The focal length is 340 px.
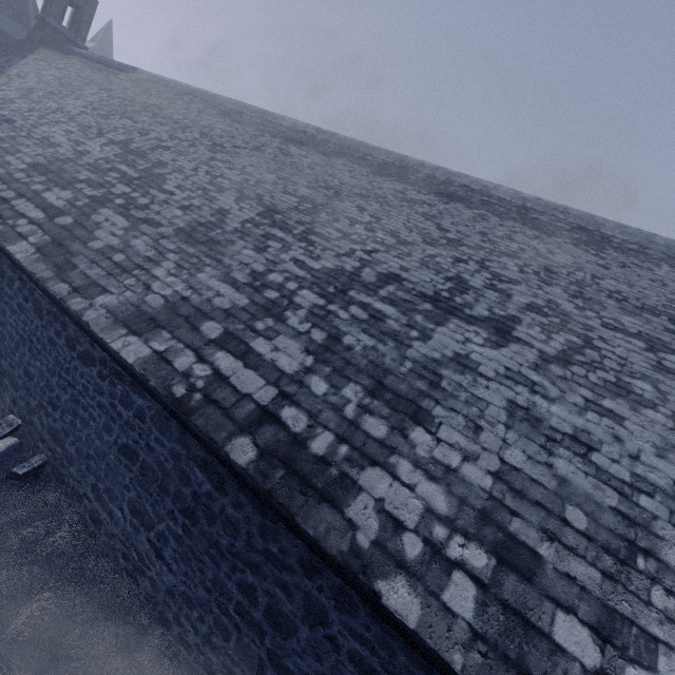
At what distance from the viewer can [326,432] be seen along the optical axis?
153 inches

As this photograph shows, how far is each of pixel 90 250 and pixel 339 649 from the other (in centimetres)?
687

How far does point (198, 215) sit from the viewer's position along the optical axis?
713 centimetres

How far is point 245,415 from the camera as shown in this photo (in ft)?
13.1

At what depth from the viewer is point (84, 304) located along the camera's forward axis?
16.6 feet

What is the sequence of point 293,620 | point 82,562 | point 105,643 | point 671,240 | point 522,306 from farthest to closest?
point 671,240
point 522,306
point 82,562
point 105,643
point 293,620

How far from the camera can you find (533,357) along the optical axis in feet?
15.9

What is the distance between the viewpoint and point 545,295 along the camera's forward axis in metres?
5.93

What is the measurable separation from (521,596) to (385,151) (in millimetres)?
10609

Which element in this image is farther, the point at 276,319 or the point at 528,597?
the point at 276,319

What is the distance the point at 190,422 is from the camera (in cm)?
387

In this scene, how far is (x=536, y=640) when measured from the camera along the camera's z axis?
9.05ft

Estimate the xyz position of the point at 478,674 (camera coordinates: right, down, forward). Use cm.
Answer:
(108, 259, 259)

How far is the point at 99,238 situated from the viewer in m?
6.23

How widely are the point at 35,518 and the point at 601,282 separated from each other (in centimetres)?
992

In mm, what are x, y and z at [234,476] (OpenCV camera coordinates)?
(-1100, 1483, 3609)

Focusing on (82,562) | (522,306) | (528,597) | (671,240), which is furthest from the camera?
(671,240)

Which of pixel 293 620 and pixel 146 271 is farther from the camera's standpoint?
pixel 146 271

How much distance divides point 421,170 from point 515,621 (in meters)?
9.76

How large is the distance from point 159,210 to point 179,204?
0.47 meters

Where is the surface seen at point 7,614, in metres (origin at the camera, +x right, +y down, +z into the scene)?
(-3.50, 2.94, 3.58)

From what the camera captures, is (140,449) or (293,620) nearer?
(293,620)

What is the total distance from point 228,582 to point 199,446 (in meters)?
1.53
